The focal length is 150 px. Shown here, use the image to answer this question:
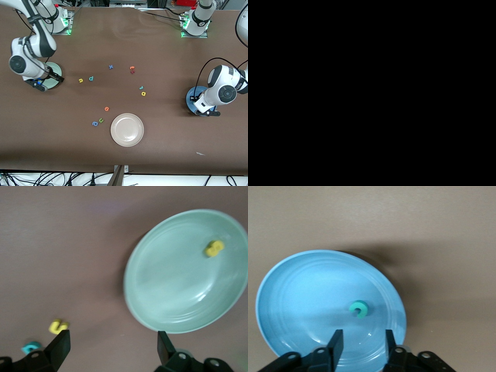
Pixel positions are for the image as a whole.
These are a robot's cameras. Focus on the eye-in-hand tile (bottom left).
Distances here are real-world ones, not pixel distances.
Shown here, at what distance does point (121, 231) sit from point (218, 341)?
0.999 feet

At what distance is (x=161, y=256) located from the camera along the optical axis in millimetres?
228

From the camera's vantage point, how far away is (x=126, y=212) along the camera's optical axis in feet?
0.664

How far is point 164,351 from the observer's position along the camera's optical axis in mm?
120

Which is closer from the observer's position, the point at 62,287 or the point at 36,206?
the point at 36,206

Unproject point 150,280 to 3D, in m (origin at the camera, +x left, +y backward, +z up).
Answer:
(-0.041, -0.240, -0.002)

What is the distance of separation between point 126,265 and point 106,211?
0.266 ft

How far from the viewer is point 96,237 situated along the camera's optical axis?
8.27 inches

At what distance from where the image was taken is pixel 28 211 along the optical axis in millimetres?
189

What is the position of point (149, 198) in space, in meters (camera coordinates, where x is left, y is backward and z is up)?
(-0.033, -0.199, 0.109)

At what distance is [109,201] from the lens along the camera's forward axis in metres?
0.195

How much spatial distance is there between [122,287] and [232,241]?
179mm

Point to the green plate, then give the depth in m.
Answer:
(162, 283), 0.245 m

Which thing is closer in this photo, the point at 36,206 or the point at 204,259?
the point at 36,206

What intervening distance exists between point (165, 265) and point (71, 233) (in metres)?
0.145

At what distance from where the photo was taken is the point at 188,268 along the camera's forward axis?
0.786ft

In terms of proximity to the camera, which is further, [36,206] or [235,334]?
[235,334]

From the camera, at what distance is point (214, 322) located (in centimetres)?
29.5
